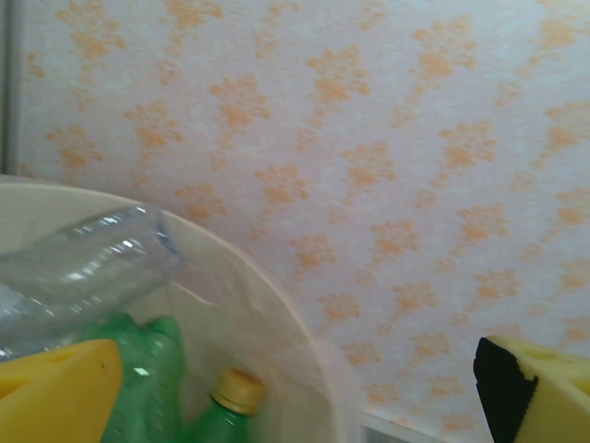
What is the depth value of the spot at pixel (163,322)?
About 224 mm

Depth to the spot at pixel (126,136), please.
About 374 mm

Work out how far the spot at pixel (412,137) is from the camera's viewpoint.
About 352 mm

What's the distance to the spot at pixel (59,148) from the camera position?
About 386 mm

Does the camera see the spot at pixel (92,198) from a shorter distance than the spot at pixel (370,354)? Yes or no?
Yes

